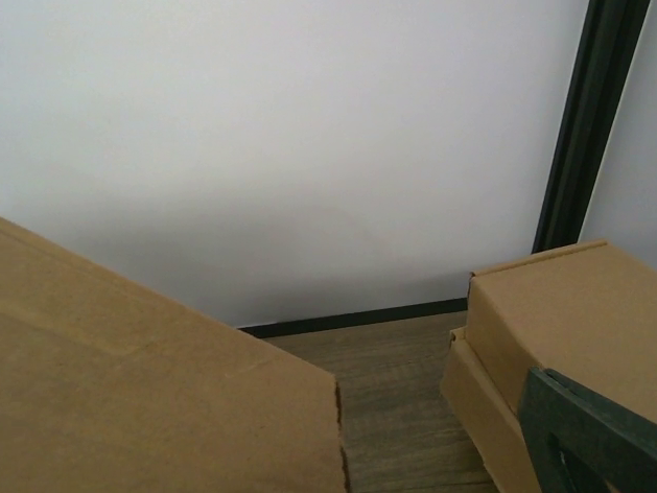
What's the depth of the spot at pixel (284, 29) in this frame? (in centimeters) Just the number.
30.6
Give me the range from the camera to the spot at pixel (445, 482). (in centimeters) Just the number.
28.8
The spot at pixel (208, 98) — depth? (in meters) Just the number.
0.327
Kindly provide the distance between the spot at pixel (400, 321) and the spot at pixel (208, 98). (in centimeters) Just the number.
28.1
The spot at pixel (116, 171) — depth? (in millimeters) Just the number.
353
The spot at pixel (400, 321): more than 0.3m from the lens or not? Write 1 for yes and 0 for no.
1
